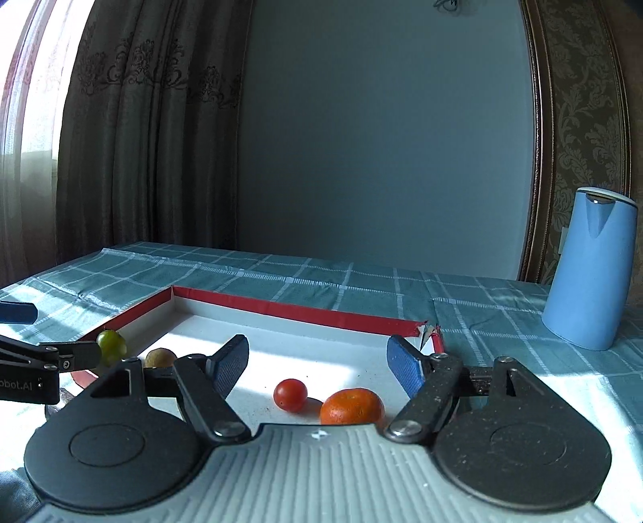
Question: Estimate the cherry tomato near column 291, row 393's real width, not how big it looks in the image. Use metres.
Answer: about 0.025 metres

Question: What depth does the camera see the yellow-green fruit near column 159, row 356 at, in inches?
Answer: about 9.0 inches

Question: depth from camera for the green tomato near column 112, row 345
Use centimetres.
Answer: about 22.6 centimetres

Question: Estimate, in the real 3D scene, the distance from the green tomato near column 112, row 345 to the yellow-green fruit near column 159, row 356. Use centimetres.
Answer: about 5.4 centimetres

